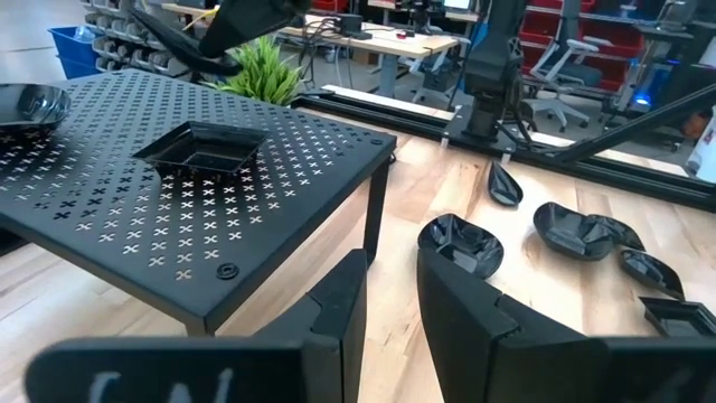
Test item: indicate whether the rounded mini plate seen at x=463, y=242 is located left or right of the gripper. Right
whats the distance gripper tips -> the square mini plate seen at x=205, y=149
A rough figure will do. ~19 centimetres
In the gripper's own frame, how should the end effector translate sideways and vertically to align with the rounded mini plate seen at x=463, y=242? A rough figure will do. 10 centimetres to the right, 11 centimetres down
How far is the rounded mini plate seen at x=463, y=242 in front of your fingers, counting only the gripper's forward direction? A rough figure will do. ~25 centimetres
